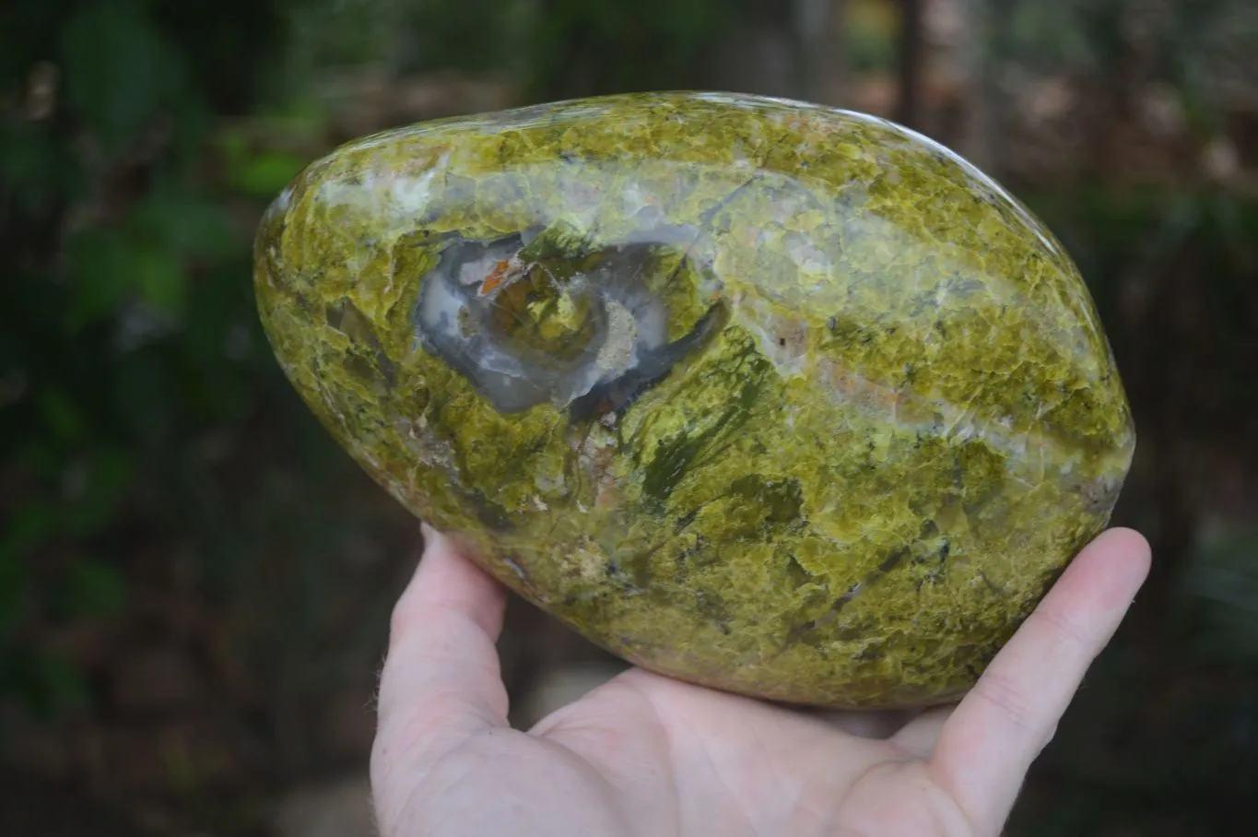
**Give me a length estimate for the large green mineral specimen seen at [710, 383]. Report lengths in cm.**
18.5cm

